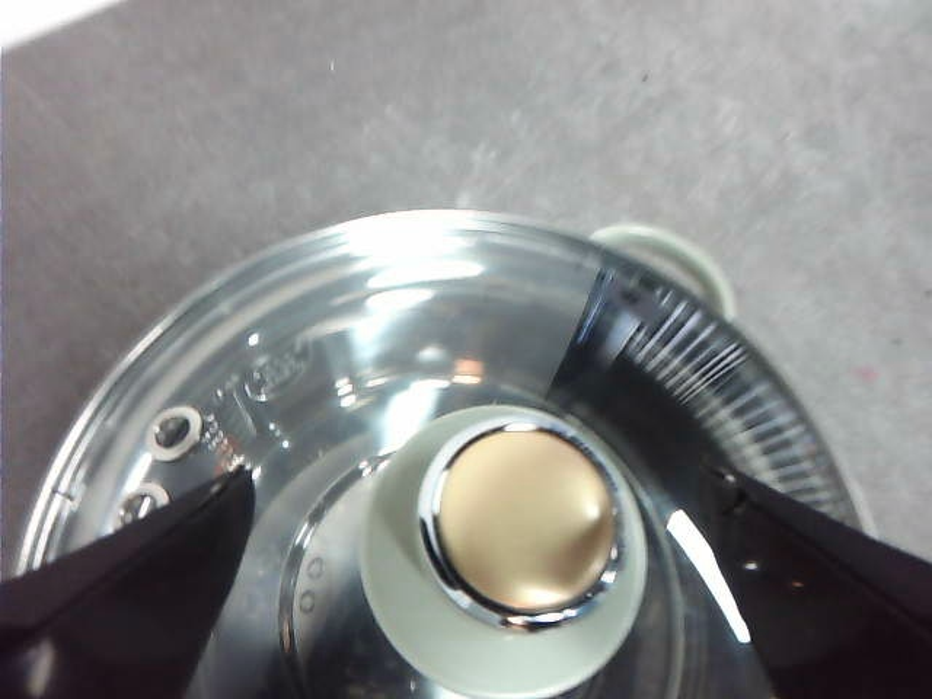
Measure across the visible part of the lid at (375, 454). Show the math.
Actual size ≈ 23.6 cm
Edges: (57, 454), (827, 454)
Apparent size = 827 − 57 = 770 px
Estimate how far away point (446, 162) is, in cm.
43.5
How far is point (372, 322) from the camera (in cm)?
24.3
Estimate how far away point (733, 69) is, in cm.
51.3
